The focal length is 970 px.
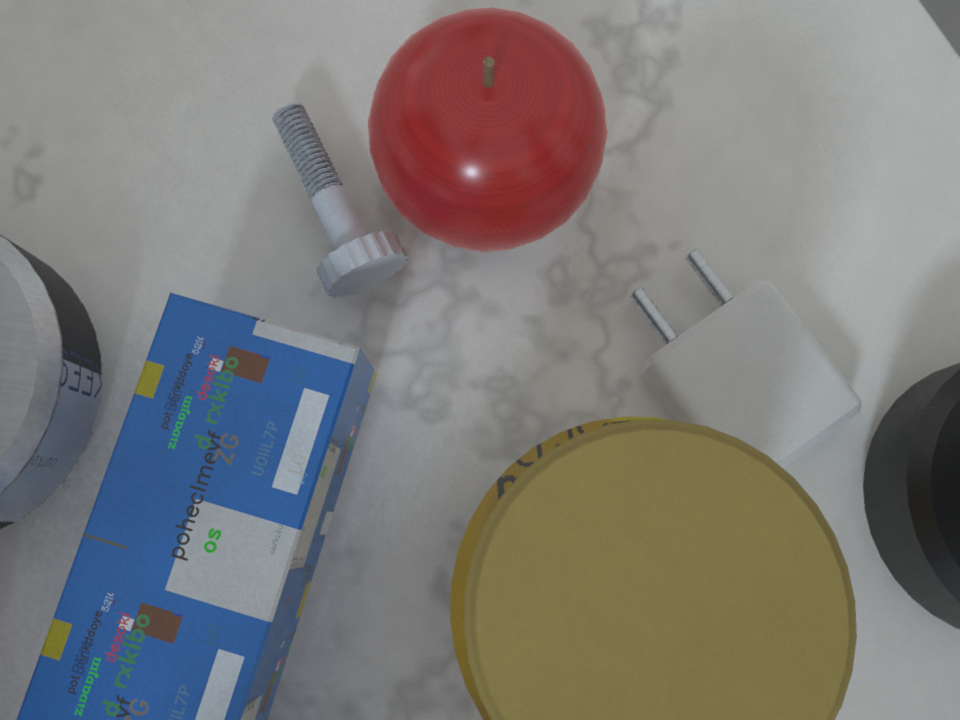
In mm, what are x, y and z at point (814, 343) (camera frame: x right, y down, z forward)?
(88, -4, 256)

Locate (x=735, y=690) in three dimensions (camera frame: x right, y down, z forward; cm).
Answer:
(3.8, 5.0, 14.6)

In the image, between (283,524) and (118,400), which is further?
(118,400)

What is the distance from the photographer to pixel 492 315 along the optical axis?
0.895 feet

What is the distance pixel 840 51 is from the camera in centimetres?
28.7

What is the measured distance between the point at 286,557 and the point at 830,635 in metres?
0.123

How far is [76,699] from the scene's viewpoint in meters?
0.216

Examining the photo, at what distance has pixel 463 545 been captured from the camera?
169 millimetres

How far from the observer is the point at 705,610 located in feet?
0.487

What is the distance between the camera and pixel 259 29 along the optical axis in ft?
0.946

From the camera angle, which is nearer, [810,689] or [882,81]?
[810,689]

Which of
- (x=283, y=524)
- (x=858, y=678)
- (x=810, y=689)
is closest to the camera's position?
(x=810, y=689)

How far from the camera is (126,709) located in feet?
0.709

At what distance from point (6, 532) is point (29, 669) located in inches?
1.44

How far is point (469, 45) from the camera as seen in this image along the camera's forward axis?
0.228 meters

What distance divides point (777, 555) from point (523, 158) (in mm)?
114

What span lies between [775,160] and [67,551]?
226 mm
